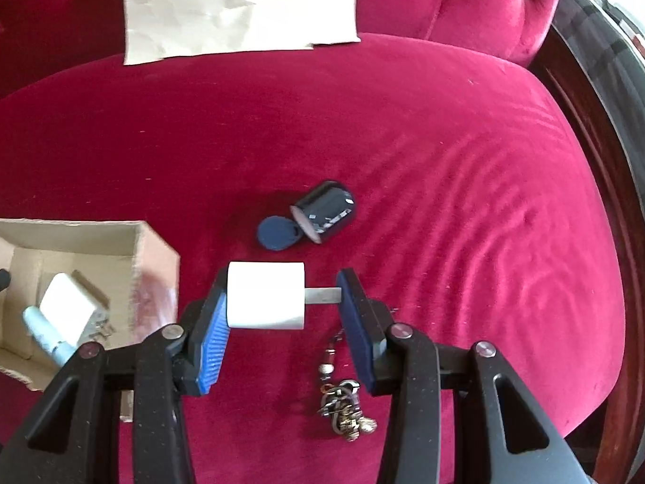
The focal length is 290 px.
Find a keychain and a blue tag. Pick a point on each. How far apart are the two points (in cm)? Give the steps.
Keychain: pixel (339, 402), depth ≈ 16.6 cm
Blue tag: pixel (276, 233), depth ≈ 22.1 cm
Offset across the image ≈ 12.5 cm
Depth offset = 22.1 - 16.6 = 5.5 cm
Straight-line distance = sqrt(offset across the image^2 + depth offset^2) = sqrt(12.5^2 + 5.5^2) = 13.7 cm
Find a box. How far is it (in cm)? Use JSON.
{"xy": [56, 233], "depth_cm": 16.8}
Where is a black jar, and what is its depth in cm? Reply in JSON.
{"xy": [326, 211], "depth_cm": 19.7}
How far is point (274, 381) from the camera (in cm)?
17.8
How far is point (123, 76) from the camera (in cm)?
30.6
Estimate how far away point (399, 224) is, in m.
0.229
